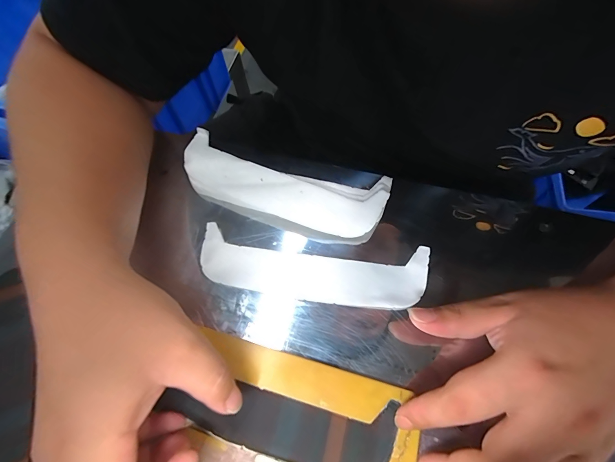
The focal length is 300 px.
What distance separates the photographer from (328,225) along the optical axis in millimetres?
270

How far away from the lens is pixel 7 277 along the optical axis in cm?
26.1

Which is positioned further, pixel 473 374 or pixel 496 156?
pixel 496 156

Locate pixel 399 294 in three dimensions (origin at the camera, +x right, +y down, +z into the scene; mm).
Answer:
(75, 52, 247)

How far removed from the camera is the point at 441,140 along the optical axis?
10.61 inches

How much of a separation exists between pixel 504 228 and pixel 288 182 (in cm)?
25.6

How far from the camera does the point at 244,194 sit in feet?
0.918

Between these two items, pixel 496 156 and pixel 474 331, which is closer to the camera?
pixel 474 331

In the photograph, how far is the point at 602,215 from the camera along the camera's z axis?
0.496 metres

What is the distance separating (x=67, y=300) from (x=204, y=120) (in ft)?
1.993

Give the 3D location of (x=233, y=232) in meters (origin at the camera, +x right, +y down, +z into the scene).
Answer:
(-0.069, 0.001, 0.282)

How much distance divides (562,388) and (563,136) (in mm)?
180

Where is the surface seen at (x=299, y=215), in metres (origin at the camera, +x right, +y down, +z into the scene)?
(-0.007, -0.014, 0.272)

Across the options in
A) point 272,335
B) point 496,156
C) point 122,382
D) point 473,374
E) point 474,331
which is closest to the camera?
point 122,382

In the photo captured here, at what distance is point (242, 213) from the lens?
0.294 metres

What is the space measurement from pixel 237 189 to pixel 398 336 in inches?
7.81

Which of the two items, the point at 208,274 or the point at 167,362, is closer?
the point at 167,362

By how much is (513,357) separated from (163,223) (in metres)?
0.282

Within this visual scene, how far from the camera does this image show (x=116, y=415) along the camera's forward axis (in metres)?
0.139

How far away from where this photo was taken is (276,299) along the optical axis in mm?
254

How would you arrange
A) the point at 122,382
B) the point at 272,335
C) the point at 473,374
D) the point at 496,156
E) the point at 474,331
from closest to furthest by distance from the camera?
the point at 122,382 → the point at 473,374 → the point at 474,331 → the point at 272,335 → the point at 496,156

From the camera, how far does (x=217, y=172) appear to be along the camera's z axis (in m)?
0.289

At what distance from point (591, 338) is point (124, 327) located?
24.7cm
